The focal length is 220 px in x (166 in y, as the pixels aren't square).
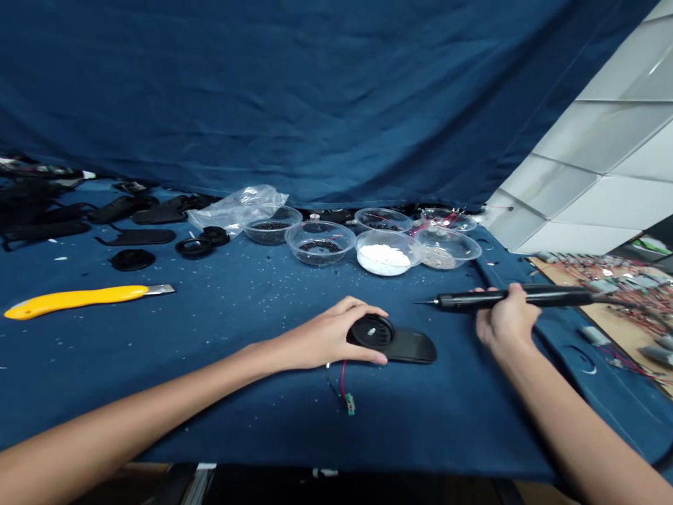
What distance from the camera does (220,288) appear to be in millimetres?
372

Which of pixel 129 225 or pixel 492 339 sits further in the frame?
pixel 129 225

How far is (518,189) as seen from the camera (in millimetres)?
564

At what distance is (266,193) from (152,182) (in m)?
0.33

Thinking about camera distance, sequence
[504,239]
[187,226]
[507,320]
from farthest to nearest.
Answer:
1. [504,239]
2. [187,226]
3. [507,320]

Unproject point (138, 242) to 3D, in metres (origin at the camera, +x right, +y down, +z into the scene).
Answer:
(-0.393, -0.027, 0.441)

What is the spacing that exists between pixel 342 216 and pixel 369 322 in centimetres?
38.8

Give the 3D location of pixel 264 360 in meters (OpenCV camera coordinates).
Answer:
(-0.071, 0.141, 0.218)

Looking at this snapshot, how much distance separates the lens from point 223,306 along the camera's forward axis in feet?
1.12

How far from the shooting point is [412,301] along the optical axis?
394 mm

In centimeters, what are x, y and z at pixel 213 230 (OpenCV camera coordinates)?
(-25.9, -6.1, 46.6)

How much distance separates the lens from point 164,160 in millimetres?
524

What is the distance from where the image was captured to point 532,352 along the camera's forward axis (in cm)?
25.2

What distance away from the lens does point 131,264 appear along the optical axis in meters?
0.39

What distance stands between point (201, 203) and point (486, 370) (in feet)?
2.38

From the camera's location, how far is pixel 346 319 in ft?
0.87

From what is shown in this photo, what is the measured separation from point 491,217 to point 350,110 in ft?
1.77

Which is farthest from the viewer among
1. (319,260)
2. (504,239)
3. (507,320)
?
(504,239)

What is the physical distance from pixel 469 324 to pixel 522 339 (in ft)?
0.36

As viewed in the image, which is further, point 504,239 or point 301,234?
point 504,239

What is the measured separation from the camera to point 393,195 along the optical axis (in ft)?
1.90

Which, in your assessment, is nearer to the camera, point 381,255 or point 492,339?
point 492,339

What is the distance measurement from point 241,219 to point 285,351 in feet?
1.34
